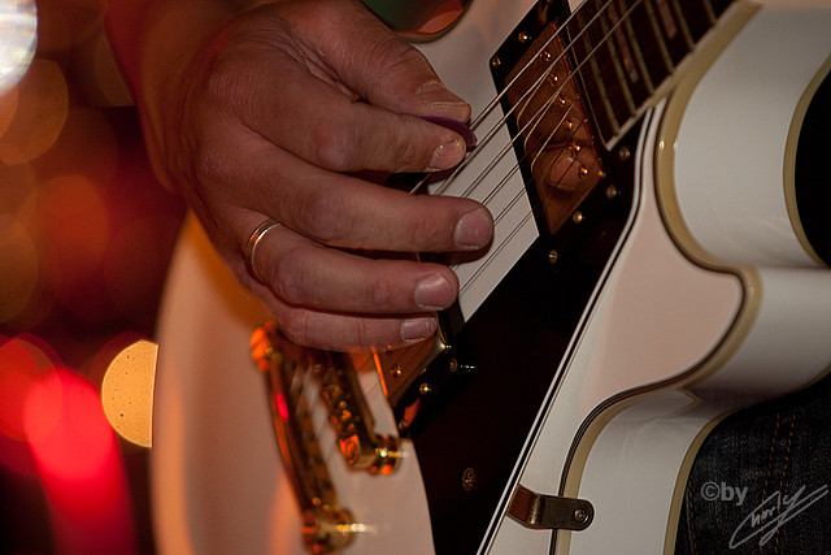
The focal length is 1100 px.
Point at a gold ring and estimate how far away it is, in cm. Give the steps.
Location: (253, 246)
Edges: (248, 273), (266, 220)
Apparent span = sqrt((266 - 248)^2 + (273 - 220)^2) = 56 px
Real span ≈ 2.1 cm
Distance from the camera = focal length * real span / apparent span = 1100 * 2.1 / 56 = 41.2 cm
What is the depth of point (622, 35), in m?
0.388
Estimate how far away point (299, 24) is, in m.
0.425
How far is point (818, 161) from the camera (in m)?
0.393
